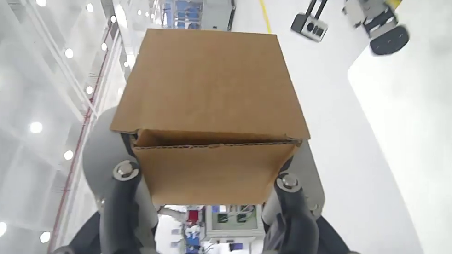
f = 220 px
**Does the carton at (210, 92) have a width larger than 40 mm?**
yes

